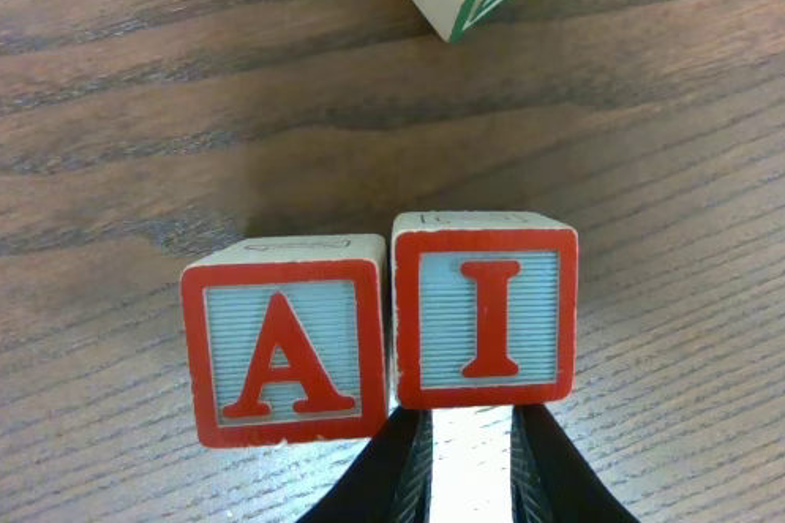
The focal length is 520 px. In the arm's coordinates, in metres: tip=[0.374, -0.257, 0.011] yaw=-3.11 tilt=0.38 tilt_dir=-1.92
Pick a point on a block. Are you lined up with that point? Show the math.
Block: at (280, 296)
Going straight down, the gripper lands at: (451, 380)
Offset right in the image ~ -0.029 m
Offset up in the image ~ 0.027 m
Image right, in the arm's axes = (cos(yaw), sin(yaw)) = (cos(-3.11), sin(-3.11)) = (-1.000, -0.032)
Image up, in the arm's axes = (-sin(yaw), cos(yaw)) = (0.032, -1.000)
Move = offset right * image right + offset up * image up = -0.029 * (-1.000, -0.032) + 0.027 * (0.032, -1.000) = (0.030, -0.026) m
New position = tip + move = (0.374, -0.257) + (0.030, -0.026) = (0.404, -0.283) m
Distance to move = sqrt(0.030**2 + (-0.026)**2) = 0.040 m
Lined up (within 0.02 m)? 0.040 >= 0.02, so no
